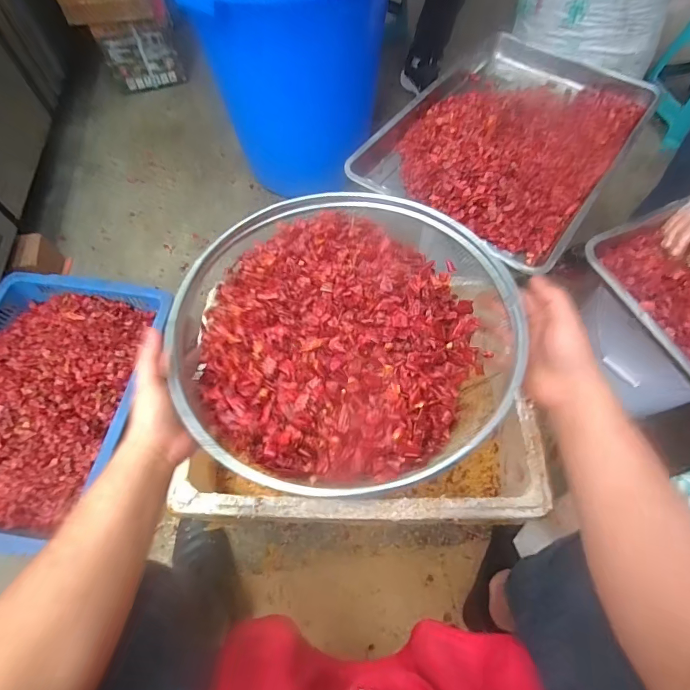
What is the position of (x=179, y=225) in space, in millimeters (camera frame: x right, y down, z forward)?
(-518, -374, 1247)

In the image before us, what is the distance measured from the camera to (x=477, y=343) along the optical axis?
18.97 inches

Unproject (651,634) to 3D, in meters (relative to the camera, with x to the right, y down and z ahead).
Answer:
(0.223, 0.211, 0.289)

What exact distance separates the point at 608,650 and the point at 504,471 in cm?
37.0

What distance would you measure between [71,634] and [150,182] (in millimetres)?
1320

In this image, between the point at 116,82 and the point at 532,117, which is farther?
the point at 116,82

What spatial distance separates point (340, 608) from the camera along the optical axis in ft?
2.583

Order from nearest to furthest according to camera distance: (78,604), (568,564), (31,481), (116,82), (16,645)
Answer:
(16,645)
(78,604)
(568,564)
(31,481)
(116,82)

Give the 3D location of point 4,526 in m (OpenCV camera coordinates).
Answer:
(-0.621, 0.331, 0.726)

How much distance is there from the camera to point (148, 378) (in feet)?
1.293

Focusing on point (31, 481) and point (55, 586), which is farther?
point (31, 481)

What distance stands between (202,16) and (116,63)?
817 millimetres

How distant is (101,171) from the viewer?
132.1 centimetres

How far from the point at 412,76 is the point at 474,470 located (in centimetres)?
138.8

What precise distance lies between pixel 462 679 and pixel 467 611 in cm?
40.1

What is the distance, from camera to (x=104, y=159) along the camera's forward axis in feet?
4.398

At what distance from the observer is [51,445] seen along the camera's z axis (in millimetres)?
750

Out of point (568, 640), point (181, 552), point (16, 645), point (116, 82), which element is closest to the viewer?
point (16, 645)

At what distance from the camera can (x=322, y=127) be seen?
3.716 ft

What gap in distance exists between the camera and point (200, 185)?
1.263m

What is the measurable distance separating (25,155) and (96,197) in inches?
8.56

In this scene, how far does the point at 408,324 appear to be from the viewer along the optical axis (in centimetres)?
45.4

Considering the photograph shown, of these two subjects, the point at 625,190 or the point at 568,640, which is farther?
the point at 625,190
